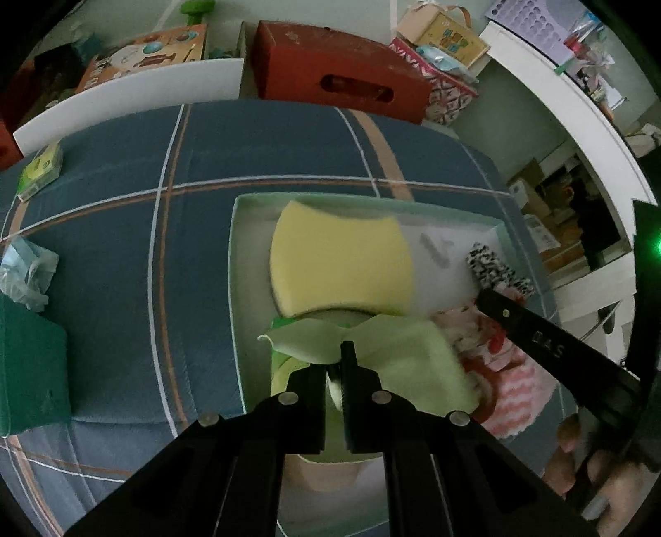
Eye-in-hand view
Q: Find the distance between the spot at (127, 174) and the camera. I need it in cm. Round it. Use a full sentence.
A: Looking through the camera, the spot at (127, 174) is about 16 cm away.
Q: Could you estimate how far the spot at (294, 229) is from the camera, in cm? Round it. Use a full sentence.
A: From where the picture was taken, the spot at (294, 229) is about 16 cm away.
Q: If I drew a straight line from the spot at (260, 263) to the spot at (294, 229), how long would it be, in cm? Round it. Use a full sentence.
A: Going straight from the spot at (260, 263) to the spot at (294, 229) covers 4 cm.
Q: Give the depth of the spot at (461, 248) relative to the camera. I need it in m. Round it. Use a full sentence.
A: The spot at (461, 248) appears at a camera distance of 0.25 m.
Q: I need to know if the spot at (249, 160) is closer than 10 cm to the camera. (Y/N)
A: N
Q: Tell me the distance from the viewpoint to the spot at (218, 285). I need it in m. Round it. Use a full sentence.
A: Looking through the camera, the spot at (218, 285) is about 0.16 m away.
